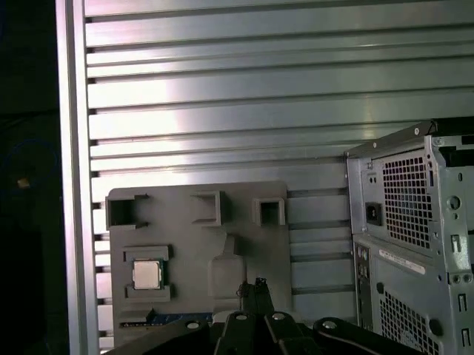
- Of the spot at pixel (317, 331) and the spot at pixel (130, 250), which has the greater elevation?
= spot at pixel (317, 331)
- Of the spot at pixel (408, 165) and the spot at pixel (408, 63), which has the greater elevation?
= spot at pixel (408, 165)
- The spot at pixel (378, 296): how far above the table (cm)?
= 6.6
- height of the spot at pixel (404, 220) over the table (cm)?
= 9.7
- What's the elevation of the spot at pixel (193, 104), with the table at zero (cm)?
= 0.0
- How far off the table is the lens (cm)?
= 36.2
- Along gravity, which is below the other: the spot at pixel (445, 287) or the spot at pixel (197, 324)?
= spot at pixel (445, 287)
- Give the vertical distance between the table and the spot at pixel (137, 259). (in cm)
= 1.5
